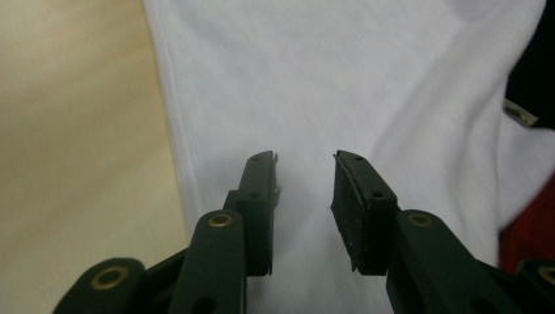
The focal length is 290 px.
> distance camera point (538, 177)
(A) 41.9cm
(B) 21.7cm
(B) 21.7cm
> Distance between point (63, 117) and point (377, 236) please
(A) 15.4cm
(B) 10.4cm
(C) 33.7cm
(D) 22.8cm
(A) 15.4cm
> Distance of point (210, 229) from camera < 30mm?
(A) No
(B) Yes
(A) No
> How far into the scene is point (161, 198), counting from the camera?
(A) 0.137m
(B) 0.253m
(A) 0.137m
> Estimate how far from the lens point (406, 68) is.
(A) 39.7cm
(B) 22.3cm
(B) 22.3cm
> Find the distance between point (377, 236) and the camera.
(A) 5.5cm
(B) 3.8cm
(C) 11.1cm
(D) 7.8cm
(D) 7.8cm
